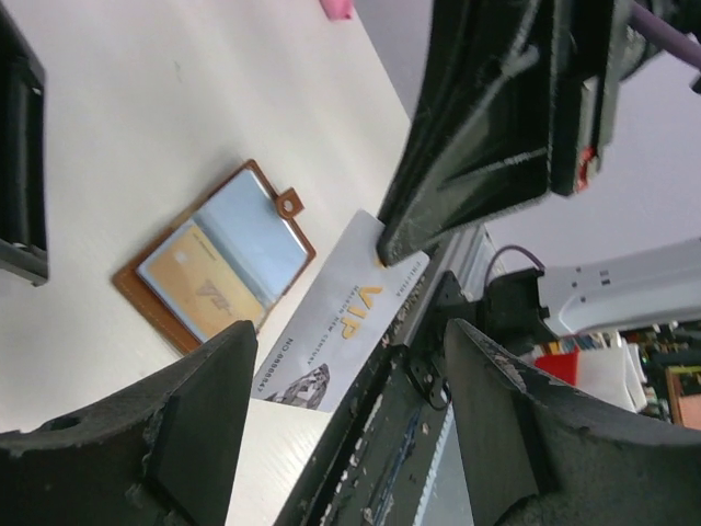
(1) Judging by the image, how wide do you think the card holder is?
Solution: 0.100 m
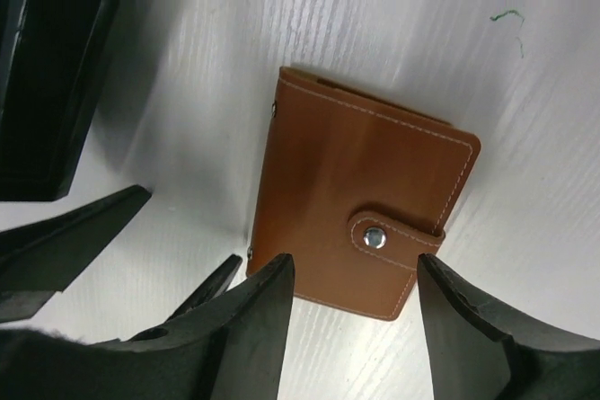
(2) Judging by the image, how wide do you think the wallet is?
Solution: 0.081 m
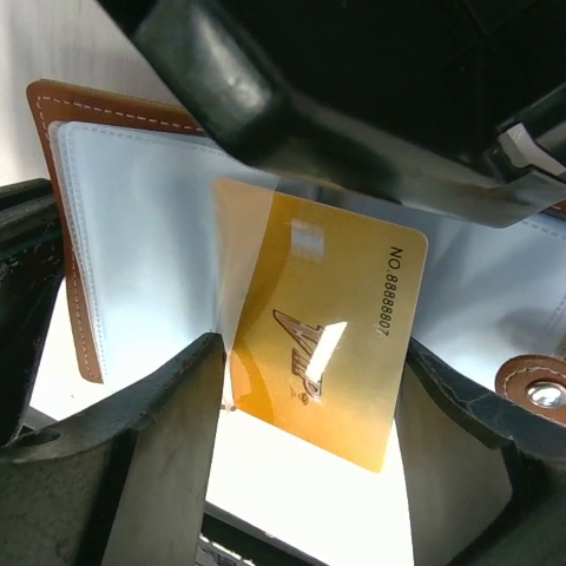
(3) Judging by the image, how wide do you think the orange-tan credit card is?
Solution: 0.046 m
